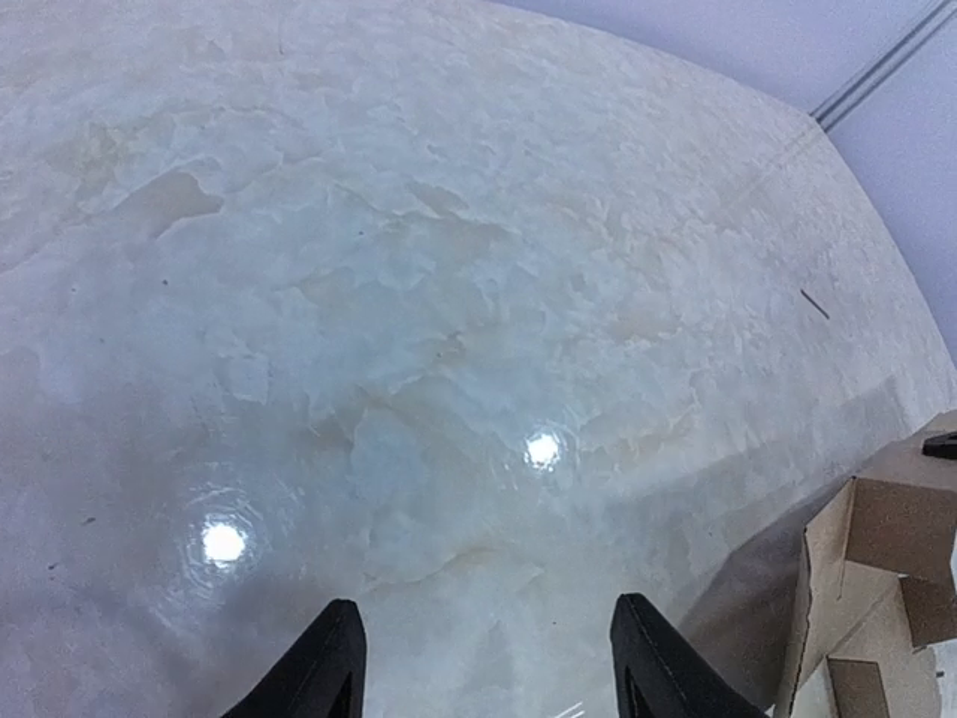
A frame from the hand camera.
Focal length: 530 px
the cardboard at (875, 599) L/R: right
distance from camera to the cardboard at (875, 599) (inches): 9.3
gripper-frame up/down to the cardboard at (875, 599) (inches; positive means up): -5.8
